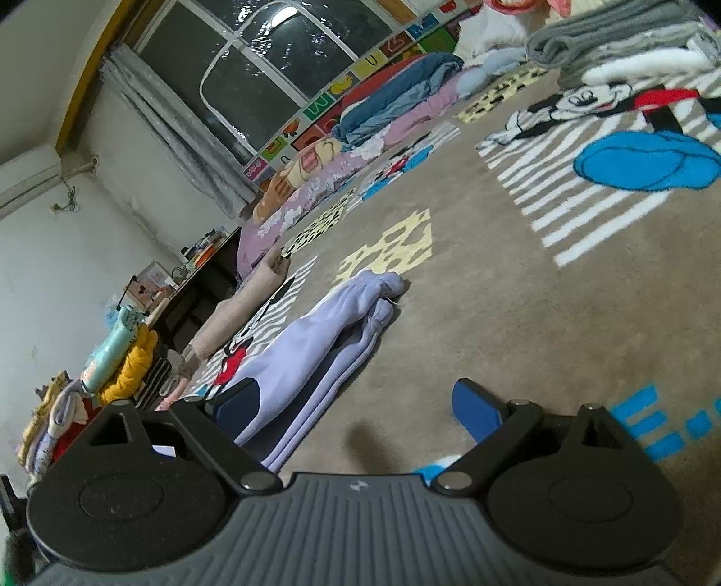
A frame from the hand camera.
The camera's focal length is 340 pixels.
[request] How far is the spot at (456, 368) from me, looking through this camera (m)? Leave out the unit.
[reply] 0.155
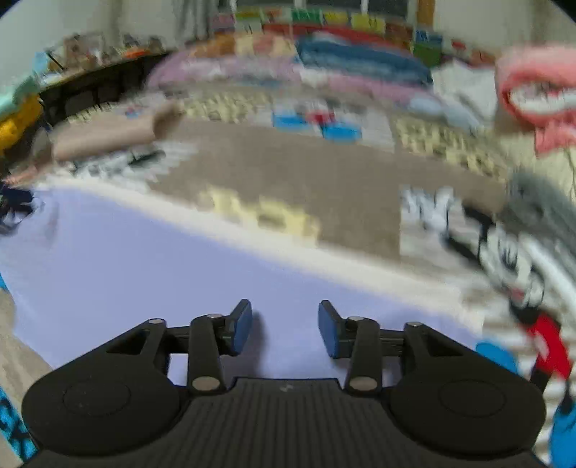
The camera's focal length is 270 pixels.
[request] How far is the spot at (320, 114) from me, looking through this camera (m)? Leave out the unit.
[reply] 0.570
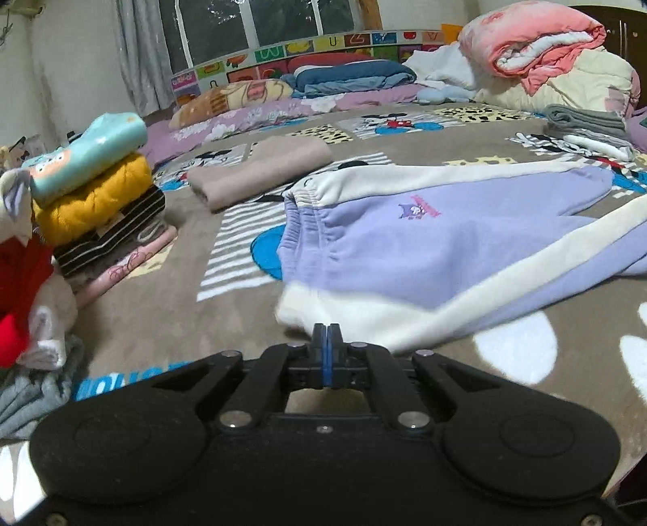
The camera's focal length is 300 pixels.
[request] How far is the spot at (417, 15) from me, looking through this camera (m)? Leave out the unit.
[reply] 1.351
